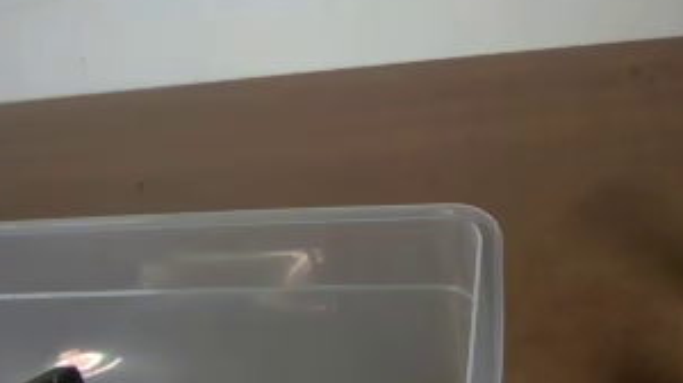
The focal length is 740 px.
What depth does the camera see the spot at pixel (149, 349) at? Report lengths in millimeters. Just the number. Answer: 328
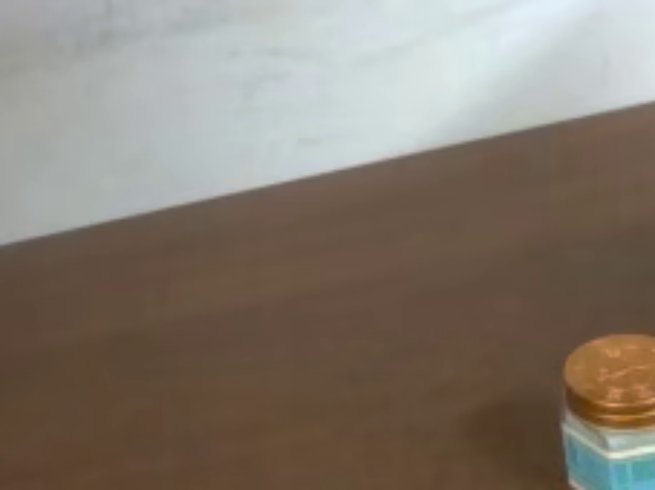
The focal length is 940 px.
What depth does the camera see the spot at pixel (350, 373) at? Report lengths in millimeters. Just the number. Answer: 428
